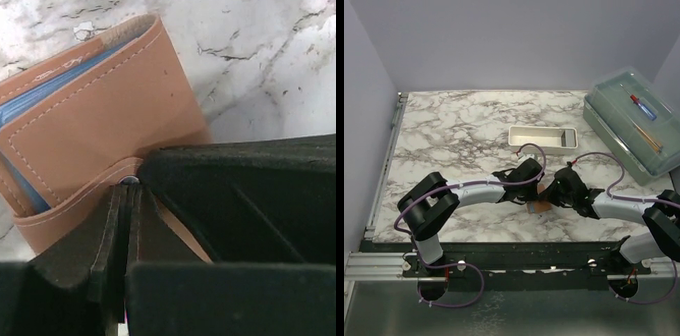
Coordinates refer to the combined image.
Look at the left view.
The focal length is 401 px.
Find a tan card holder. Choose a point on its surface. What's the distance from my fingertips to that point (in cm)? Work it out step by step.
Where the fingertips would meet: pixel (128, 195), depth ≈ 14.9 cm
Tan card holder: pixel (98, 115), depth ≈ 13.6 cm
Ahead = object depth − fingertip depth = 13.6 − 14.9 = -1.3 cm
Right of the fingertips ≈ -1.0 cm
Down from the fingertips ≈ -2.9 cm
Straight-line distance = √(ahead² + right² + down²) = √((-1.3)² + (-1.0)² + (-2.9)²) = 3.3 cm
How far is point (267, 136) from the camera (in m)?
0.190
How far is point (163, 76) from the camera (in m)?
0.142
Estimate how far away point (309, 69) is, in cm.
18.5
